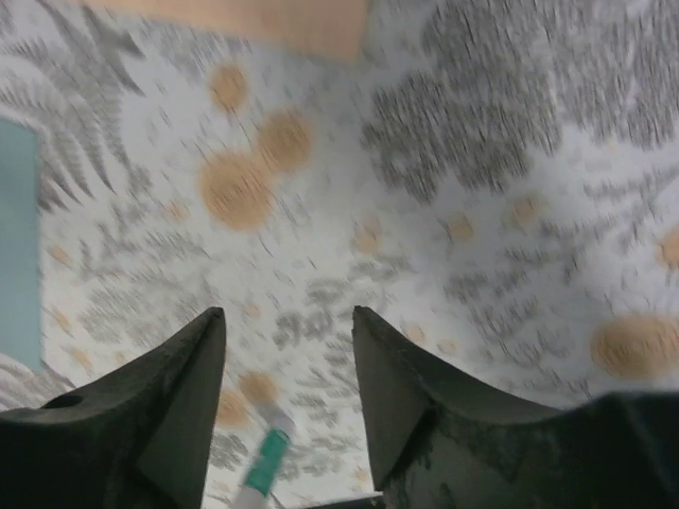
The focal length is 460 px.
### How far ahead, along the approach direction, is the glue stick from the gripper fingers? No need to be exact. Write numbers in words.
seventeen millimetres

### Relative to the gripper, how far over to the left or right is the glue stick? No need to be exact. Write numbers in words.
ten millimetres left

